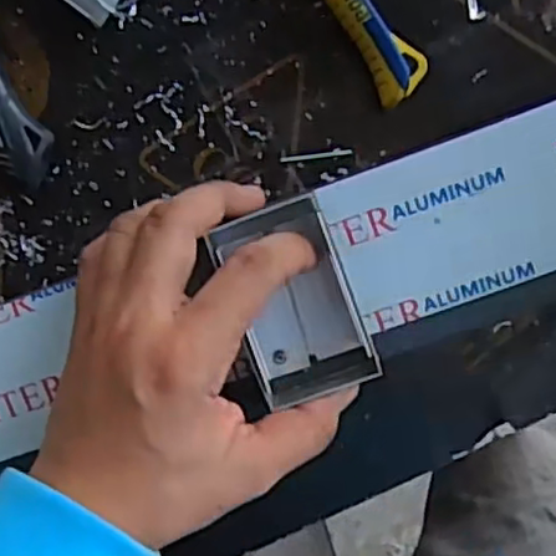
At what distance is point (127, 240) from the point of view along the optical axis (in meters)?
0.301

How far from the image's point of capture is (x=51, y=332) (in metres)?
0.336

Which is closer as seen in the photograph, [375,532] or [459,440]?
[459,440]

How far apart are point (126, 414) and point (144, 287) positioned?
45mm

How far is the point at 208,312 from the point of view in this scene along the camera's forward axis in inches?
11.14

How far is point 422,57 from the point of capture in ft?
1.242

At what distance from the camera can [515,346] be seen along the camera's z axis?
407 millimetres

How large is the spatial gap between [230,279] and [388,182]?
0.274ft

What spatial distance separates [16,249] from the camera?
0.399 m

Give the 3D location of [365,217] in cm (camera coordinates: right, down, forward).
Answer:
(3.5, -2.4, 33.0)

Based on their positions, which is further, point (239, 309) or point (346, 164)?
point (346, 164)

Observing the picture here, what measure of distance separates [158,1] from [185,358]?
0.197 meters

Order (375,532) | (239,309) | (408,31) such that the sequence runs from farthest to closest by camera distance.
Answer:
(375,532)
(408,31)
(239,309)

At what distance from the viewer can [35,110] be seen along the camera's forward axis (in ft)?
1.276

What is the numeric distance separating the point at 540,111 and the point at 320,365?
0.133 metres

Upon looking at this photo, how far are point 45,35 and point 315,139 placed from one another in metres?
0.140

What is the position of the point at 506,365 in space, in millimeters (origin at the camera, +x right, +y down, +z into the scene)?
(112, 43, 409)

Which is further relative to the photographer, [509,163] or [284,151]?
[284,151]

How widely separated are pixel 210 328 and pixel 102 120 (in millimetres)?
159

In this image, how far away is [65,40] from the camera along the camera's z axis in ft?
1.272

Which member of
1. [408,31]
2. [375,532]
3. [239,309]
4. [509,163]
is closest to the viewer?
[239,309]

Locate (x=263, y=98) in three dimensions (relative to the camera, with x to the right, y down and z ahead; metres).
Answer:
(-0.007, -0.086, 0.394)

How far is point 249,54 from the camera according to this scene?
1.283ft
